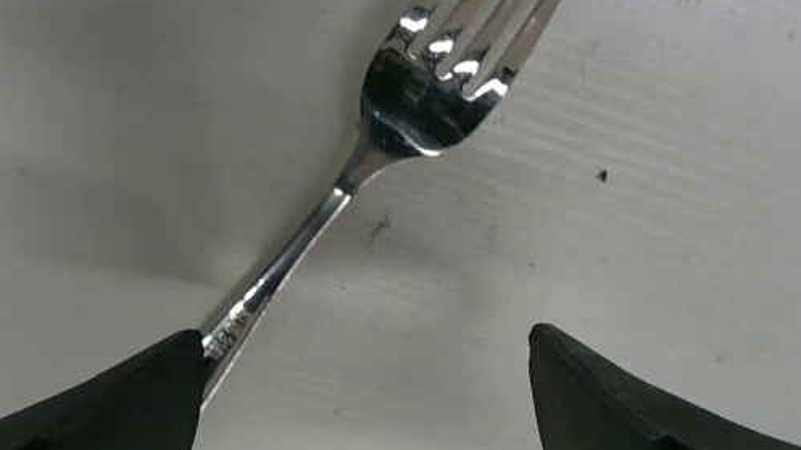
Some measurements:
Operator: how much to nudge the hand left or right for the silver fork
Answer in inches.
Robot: right by 0.5 inches
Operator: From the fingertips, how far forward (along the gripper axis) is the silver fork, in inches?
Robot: 1.5 inches
